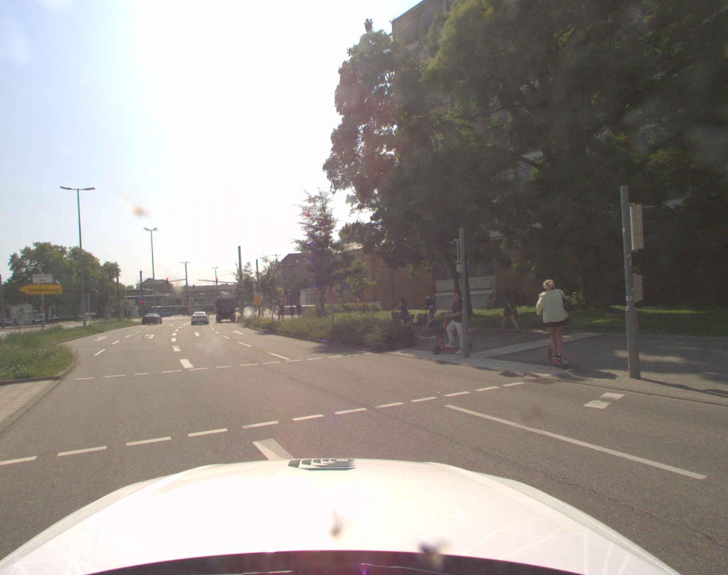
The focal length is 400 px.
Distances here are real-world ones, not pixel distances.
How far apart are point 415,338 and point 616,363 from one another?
6652 mm

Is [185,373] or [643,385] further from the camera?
[185,373]

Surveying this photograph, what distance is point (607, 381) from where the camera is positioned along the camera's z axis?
7865 mm

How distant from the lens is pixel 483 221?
18616 millimetres

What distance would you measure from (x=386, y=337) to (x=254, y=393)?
284 inches

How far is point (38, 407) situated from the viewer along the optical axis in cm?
614

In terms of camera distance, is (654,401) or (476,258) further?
(476,258)

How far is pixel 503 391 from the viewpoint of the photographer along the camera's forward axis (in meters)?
7.23

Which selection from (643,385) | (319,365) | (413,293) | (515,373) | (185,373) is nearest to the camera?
(643,385)

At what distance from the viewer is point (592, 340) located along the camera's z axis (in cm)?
1276

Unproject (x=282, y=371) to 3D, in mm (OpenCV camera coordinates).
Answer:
(-2092, 2090, 9941)

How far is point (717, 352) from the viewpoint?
988 cm

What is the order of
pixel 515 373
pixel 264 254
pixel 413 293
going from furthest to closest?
pixel 413 293
pixel 264 254
pixel 515 373

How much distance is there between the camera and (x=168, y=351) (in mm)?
15303

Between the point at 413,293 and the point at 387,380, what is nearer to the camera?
the point at 387,380

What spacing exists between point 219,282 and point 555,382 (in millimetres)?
55150

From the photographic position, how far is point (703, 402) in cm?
633

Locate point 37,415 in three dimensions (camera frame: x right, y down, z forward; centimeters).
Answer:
(-514, 198, 570)

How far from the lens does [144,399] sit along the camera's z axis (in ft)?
22.3

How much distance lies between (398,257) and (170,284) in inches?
1650

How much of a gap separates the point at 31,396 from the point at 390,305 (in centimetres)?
3554

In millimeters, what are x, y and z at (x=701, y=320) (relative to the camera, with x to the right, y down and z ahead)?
(9778, 998, 13128)

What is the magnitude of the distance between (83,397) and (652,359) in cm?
1170
